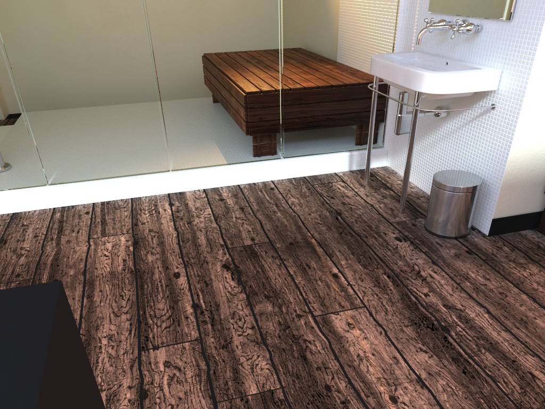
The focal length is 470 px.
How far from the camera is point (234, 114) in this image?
271 cm

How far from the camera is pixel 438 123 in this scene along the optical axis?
8.26 ft

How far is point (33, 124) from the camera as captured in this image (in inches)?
96.2

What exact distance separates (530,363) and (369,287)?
63cm

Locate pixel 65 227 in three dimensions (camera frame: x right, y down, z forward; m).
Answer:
(-1.08, 0.02, 2.45)

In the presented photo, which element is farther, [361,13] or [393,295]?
[361,13]

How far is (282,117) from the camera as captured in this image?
2.83 meters

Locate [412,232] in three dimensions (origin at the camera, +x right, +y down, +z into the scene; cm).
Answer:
(69, 5, 233)

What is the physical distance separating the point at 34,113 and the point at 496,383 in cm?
239

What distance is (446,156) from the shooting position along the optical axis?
250 cm

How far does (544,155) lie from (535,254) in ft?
1.47

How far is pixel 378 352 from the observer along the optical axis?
1611mm

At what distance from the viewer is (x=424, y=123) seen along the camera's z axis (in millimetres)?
2646

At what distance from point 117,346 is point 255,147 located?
5.07 ft

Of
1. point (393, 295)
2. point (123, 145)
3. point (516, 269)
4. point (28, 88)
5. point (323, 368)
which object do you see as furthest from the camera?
point (123, 145)

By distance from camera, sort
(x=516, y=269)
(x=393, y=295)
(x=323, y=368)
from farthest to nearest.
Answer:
1. (x=516, y=269)
2. (x=393, y=295)
3. (x=323, y=368)

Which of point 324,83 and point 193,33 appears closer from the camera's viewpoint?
point 193,33

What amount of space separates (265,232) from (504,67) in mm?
1295

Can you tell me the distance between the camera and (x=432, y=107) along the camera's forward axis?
255cm

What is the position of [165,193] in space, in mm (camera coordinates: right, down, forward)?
(-638, -180, 2808)

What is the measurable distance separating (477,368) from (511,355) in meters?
0.14

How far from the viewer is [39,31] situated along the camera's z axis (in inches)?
88.8

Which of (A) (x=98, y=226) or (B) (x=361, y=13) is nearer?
(A) (x=98, y=226)
